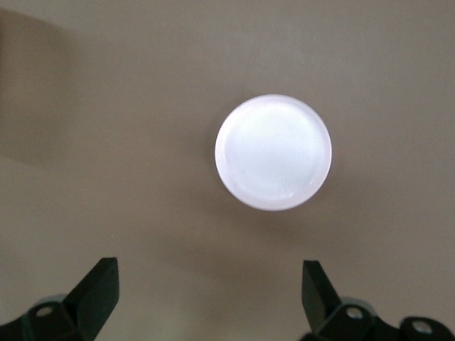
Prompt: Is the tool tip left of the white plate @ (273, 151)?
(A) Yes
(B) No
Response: (A) Yes

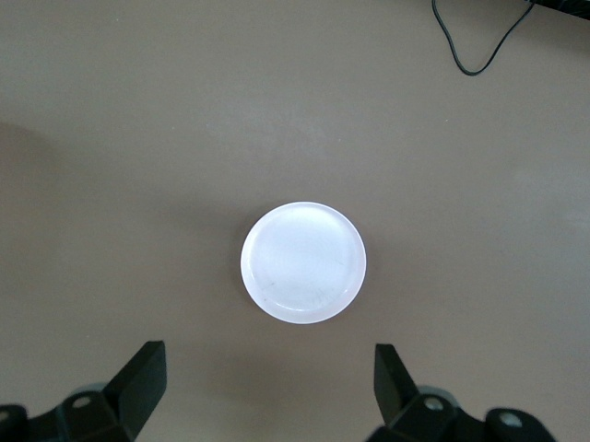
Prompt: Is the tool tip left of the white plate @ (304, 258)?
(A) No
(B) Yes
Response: (B) Yes

